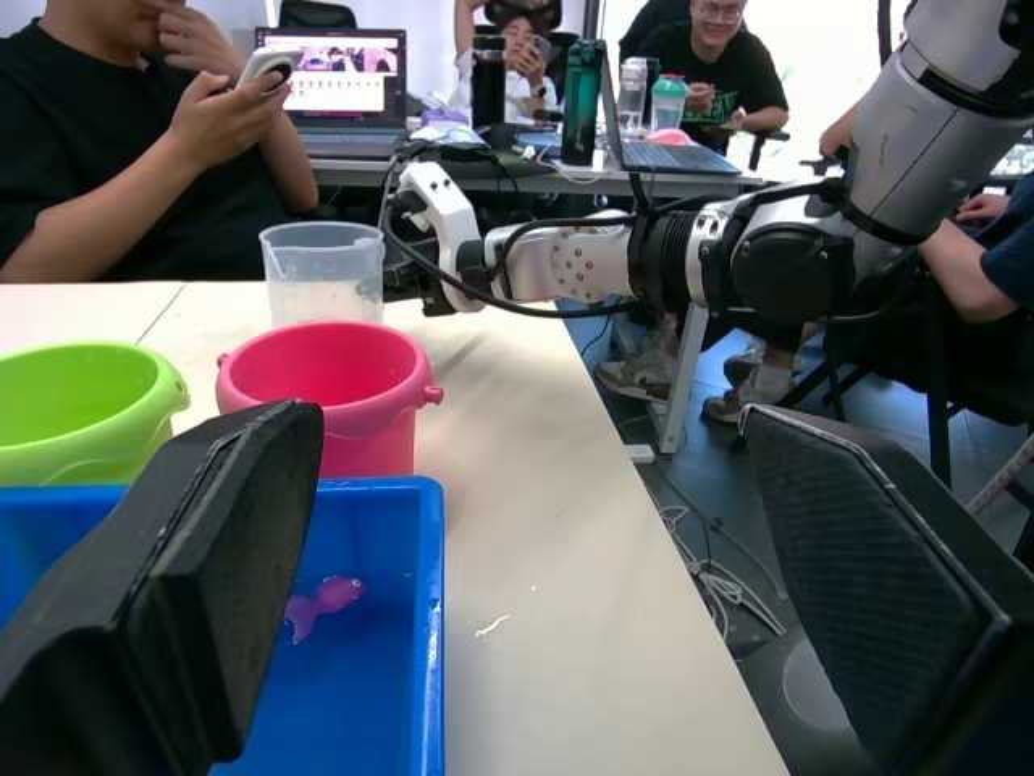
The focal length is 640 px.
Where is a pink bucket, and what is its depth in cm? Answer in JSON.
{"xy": [361, 371], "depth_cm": 39.5}
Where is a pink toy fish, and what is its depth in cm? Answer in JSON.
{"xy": [340, 590], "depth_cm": 28.4}
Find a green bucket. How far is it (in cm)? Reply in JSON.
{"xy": [76, 443], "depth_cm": 28.2}
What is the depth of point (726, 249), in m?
0.377
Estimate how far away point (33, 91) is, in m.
0.827
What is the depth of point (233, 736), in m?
0.067
